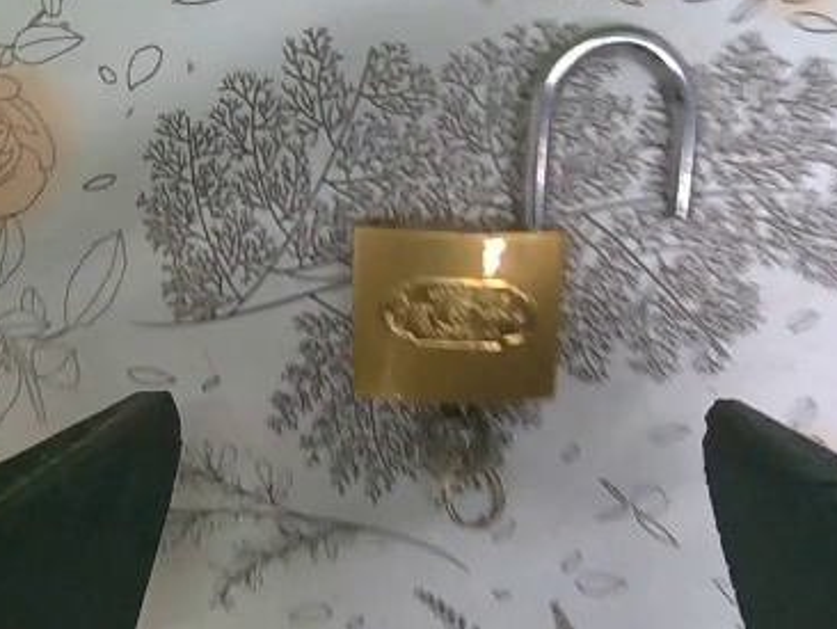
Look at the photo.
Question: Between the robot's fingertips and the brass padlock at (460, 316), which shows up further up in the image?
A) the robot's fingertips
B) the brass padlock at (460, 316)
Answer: B

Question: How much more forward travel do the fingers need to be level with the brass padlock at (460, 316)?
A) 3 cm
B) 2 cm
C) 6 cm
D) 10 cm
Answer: B

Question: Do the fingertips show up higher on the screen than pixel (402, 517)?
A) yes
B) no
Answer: A

